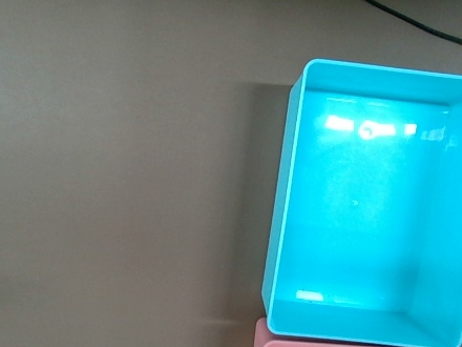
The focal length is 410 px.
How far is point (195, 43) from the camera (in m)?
0.542
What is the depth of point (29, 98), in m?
0.553
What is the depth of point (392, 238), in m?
0.582
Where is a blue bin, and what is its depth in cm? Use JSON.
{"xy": [392, 151], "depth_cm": 56.4}
